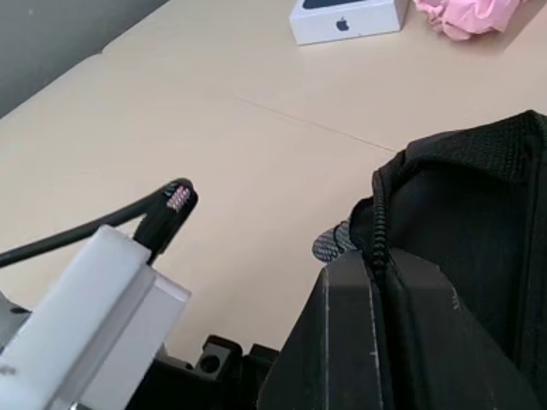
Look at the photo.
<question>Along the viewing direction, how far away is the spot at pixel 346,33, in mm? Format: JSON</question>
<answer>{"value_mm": 468}</answer>
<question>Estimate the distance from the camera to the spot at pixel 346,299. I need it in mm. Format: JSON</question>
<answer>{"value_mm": 73}</answer>
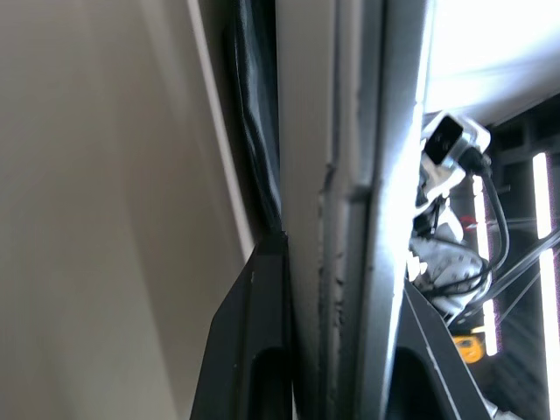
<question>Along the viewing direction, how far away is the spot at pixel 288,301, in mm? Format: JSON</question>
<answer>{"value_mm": 67}</answer>
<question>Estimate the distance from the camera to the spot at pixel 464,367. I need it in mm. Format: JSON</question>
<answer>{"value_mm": 62}</answer>
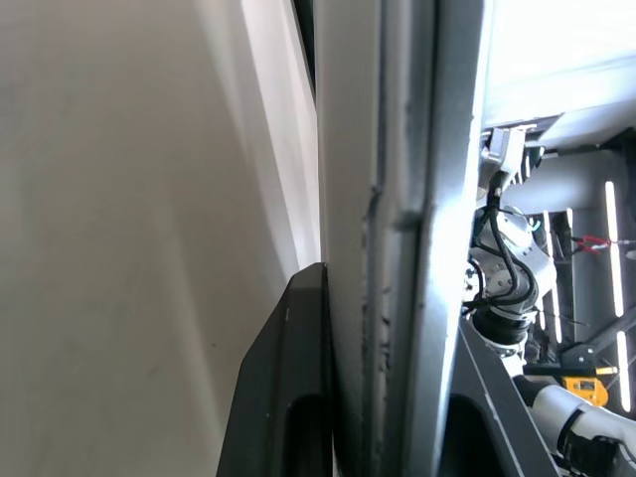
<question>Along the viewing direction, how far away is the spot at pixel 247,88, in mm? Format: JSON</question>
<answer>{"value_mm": 214}</answer>
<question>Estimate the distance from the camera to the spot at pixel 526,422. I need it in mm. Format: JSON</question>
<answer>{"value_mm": 61}</answer>
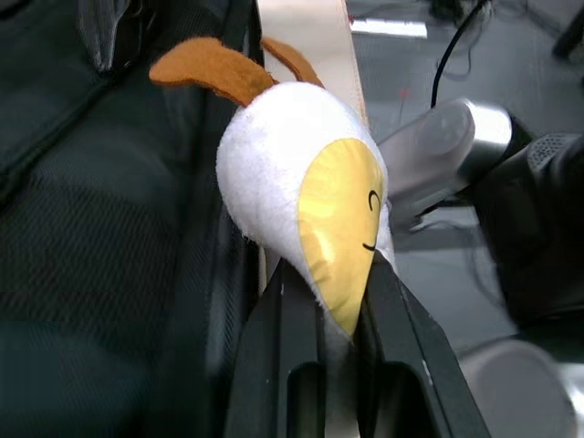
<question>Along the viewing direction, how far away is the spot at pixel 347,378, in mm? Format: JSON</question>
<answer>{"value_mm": 68}</answer>
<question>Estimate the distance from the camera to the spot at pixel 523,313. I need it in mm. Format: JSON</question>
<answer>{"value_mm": 272}</answer>
